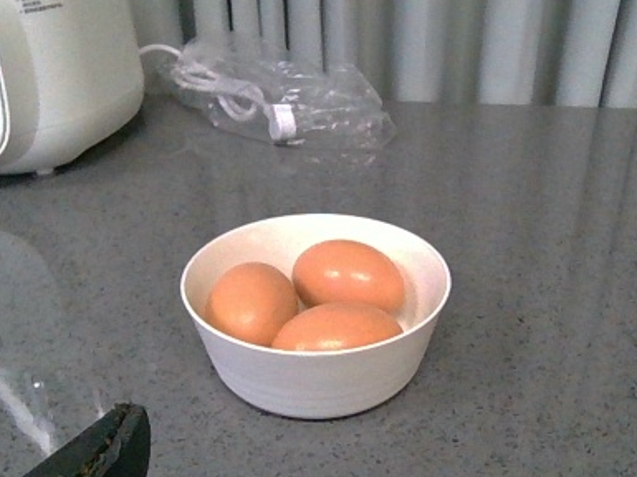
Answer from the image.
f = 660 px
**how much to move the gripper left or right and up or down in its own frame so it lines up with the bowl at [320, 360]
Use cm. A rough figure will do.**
left by 2, down by 8

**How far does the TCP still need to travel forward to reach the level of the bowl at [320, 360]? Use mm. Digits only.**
123

